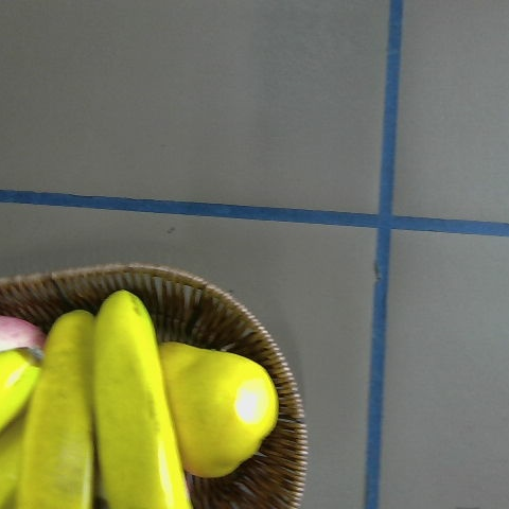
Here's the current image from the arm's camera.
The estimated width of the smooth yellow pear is 66 mm.
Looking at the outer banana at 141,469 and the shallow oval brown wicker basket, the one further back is the shallow oval brown wicker basket.
